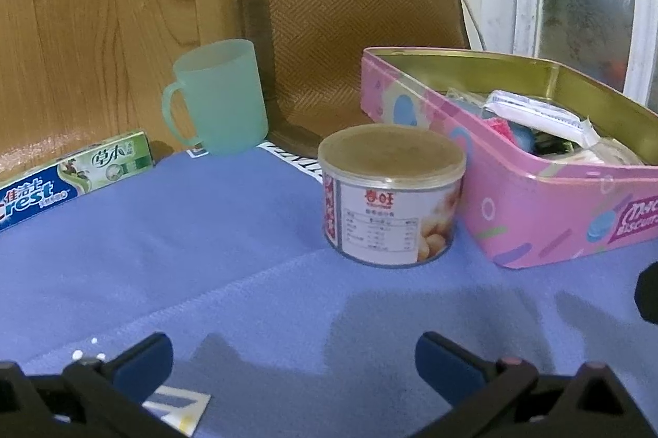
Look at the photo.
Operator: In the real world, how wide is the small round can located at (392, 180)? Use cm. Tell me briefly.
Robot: The width of the small round can located at (392, 180) is 7.3 cm.
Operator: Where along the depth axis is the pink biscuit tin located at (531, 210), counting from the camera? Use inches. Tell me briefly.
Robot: The pink biscuit tin located at (531, 210) is at a depth of 7.0 in.
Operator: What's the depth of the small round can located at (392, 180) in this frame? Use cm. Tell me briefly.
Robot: The small round can located at (392, 180) appears at a camera distance of 18.1 cm.
